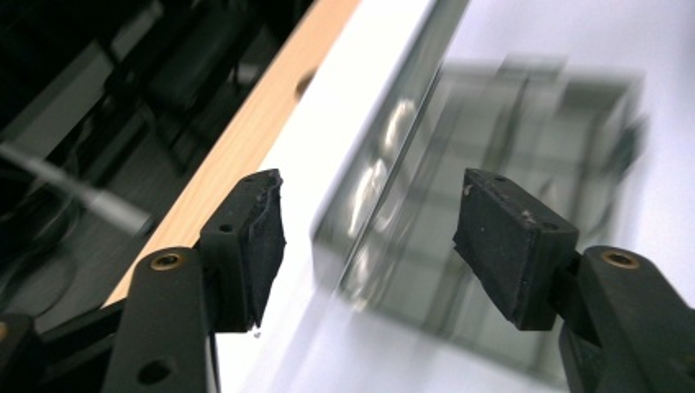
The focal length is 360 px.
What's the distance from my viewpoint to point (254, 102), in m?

Roughly 0.436 m from the viewpoint.

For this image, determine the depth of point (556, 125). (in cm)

27.0 cm, roughly.

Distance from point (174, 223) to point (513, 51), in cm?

My estimate is 37.5 cm.

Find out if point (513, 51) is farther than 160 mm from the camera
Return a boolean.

True

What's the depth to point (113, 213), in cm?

132.7 cm from the camera.

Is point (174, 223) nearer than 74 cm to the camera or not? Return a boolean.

True

